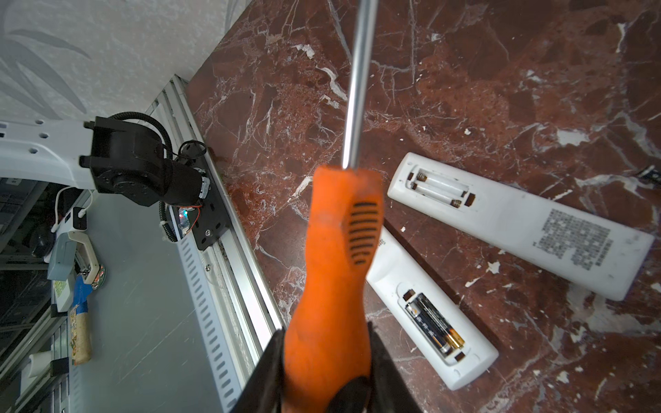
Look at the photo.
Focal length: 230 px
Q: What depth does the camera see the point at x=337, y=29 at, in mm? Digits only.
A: 348
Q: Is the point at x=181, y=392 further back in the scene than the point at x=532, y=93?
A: yep
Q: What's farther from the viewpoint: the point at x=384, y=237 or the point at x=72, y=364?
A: point at x=72, y=364
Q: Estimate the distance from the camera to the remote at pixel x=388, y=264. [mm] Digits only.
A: 230
